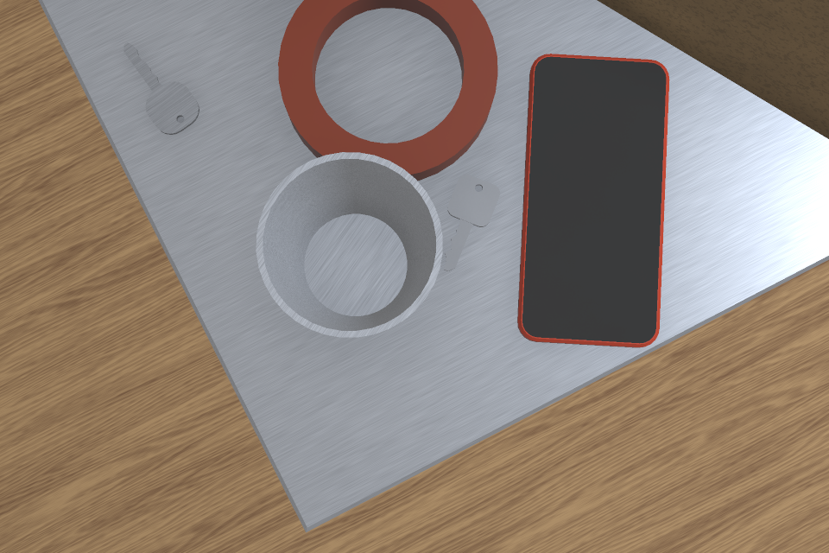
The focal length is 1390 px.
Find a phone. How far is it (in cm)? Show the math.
Pixel: (593, 200)
Endpoints: (587, 344), (601, 57)
Span in the image = √((601 − 587)² + (344 − 57)²) = 287 px
Actual span ≈ 14.7 cm
Distance = focal length × actual span ÷ span in the image = 1390 × 14.7 ÷ 287 = 71.2 cm
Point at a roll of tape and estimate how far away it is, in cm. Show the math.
Pixel: (417, 150)
Endpoints: (281, 90), (495, 90)
Span in the image = 495 − 281 = 214 px
Actual span ≈ 10.7 cm
Distance = focal length × actual span ÷ span in the image = 1390 × 10.7 ÷ 214 = 69.5 cm
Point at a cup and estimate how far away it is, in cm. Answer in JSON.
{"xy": [349, 244], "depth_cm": 70.7}
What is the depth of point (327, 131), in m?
0.69
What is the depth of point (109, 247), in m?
1.44
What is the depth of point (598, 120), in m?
0.71
